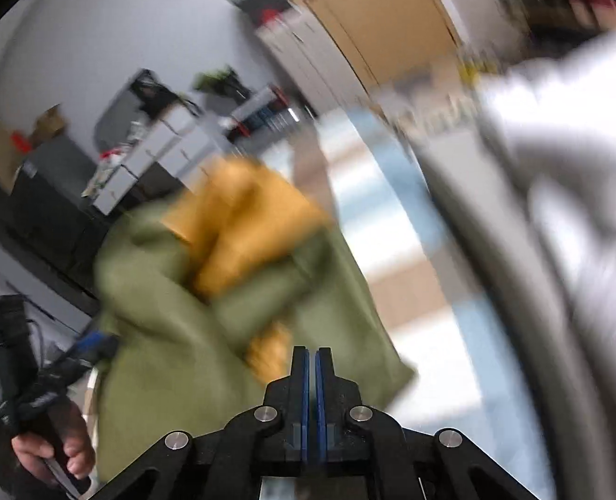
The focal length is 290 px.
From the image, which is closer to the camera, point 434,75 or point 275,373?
point 275,373

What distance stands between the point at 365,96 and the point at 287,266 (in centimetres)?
138.7

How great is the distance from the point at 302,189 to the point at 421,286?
24.2 cm

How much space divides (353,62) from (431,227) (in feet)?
5.91

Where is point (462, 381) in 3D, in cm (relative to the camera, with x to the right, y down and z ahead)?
(9.2, 7.6, 14.2)

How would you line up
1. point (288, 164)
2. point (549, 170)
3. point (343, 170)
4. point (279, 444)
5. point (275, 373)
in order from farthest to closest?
point (288, 164) → point (343, 170) → point (275, 373) → point (549, 170) → point (279, 444)

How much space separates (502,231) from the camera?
0.444ft

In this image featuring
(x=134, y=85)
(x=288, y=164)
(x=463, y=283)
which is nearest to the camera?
(x=463, y=283)

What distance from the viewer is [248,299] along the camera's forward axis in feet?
0.53

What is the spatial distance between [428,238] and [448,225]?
0.83 inches

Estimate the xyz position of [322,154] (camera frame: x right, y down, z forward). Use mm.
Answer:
(22, -152, 443)

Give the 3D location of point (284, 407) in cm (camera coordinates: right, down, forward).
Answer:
(-0.7, 4.8, 7.9)

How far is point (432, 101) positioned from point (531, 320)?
147.5cm

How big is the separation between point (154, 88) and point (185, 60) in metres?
0.37

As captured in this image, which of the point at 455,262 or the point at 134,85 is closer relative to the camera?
the point at 455,262

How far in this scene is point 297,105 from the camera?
1243 millimetres

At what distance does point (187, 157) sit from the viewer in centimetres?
143.8

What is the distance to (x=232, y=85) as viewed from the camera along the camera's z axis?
141.6 centimetres

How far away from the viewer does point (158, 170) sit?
1689 mm

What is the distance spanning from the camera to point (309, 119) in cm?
122.3

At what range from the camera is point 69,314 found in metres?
2.12

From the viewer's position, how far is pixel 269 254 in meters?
0.17

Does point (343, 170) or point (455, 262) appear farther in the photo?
point (343, 170)
